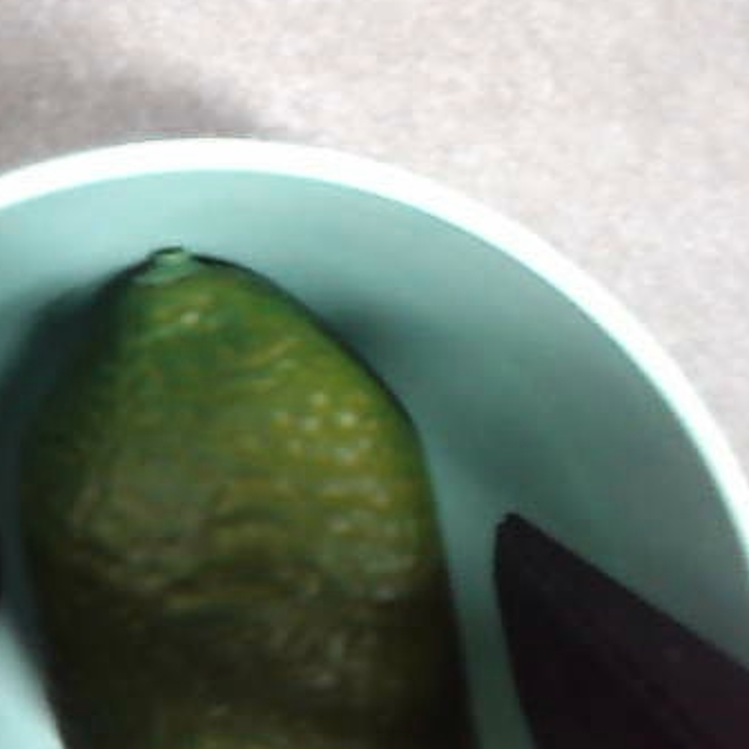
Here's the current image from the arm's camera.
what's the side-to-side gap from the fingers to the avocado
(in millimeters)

left: 2

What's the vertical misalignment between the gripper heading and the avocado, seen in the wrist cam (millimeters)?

up: 12

